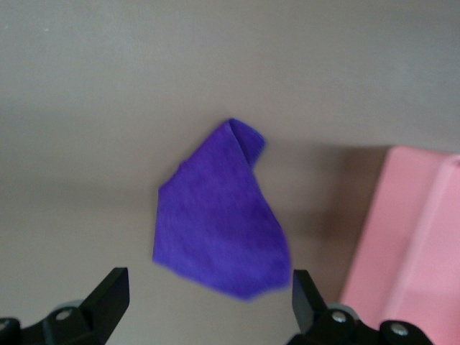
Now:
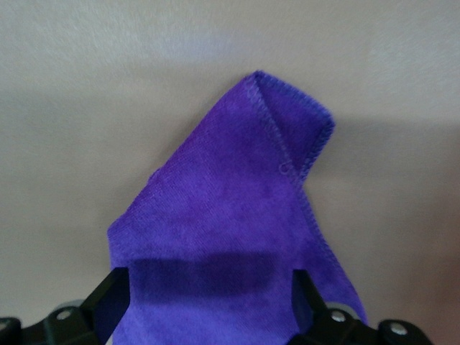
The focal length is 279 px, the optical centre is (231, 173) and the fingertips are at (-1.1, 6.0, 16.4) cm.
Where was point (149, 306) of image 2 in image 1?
[176, 227]
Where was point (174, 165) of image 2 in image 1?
[192, 159]
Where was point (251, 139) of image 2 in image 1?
[227, 148]
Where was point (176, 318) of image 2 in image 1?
[189, 234]
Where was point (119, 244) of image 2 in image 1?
[163, 195]
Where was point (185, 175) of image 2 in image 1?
[197, 163]
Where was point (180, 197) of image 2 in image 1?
[195, 173]
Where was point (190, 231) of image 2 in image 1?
[198, 189]
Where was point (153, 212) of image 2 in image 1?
[182, 180]
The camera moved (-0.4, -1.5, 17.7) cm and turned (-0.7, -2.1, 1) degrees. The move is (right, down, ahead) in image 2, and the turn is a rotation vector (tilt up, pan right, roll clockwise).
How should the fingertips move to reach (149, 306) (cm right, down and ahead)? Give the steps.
Match in image 1: (176, 227)
Lens distortion: small
With the camera's turn undone = (176, 227) rotated by (0.7, 2.1, -1) degrees = (188, 224)
Disparity in y = 224 - 306 = -82 px
Pixels from centre = 224 - 173 = 51 px
Depth = (focal length · move down - pixels from centre · move ahead) / disparity = (279 · (-1.5) - 51 · 17.7) / (-82) = (-418.5 - 902.7) / (-82) = -1321.2 / (-82) = 16.1 cm
Right of the camera = (x - centre x) · depth / focal length = (149 - 231) · 16.1 / 279 = -4.7 cm
Down from the camera = (y - centre y) · depth / focal length = (306 - 173) · 16.1 / 279 = 7.7 cm
Offset = (right, down, depth) - fingertips = (-4.7, 7.7, 16.1) - (-1.1, 6.0, 16.4) = (-3.6, 1.7, -0.3) cm
Between the fingers? maybe
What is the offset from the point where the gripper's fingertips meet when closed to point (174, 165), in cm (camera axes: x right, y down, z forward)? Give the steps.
Match in image 1: (192, 159)
Lens distortion: small
With the camera's turn undone = (192, 159) rotated by (0.7, 2.1, -1) degrees = (202, 156)
Disparity in x = 202 - 174 = 28 px
Pixels from centre = 202 - 231 = -29 px
Depth = (focal length · move right - pixels from centre · move ahead) / disparity = (279 · (-0.4) - (-29) · 17.7) / 28 = (-111.6 - (-513.3)) / 28 = 401.7 / 28 = 14.3 cm
Right of the camera = (x - centre x) · depth / focal length = (174 - 231) · 14.3 / 279 = -2.9 cm
Down from the camera = (y - centre y) · depth / focal length = (165 - 173) · 14.3 / 279 = -0.4 cm
Offset = (right, down, depth) - fingertips = (-2.9, -0.4, 14.3) - (-1.1, 6.0, 16.4) = (-1.8, -6.4, -2.1) cm
Between the fingers? no
